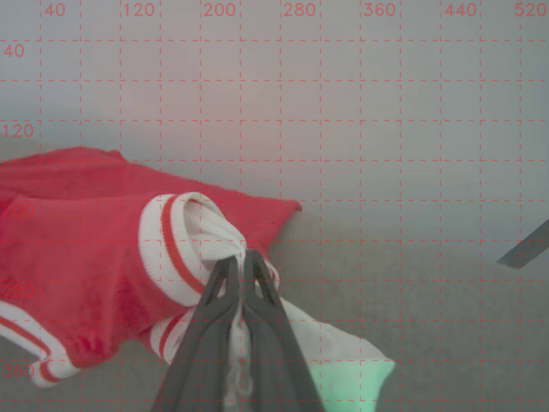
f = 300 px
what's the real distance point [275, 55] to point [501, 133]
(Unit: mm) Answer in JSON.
{"estimate_mm": 228}
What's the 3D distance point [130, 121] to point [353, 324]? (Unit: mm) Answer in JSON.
{"estimate_mm": 409}
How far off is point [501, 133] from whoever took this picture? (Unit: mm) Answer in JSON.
{"estimate_mm": 308}
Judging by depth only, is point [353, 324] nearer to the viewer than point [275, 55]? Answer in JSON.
{"estimate": true}
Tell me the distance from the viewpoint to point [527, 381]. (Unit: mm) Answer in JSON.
{"estimate_mm": 211}
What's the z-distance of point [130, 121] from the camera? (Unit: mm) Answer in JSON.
{"estimate_mm": 442}
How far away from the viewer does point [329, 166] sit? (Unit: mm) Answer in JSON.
{"estimate_mm": 392}
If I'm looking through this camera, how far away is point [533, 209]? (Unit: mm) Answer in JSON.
{"estimate_mm": 350}
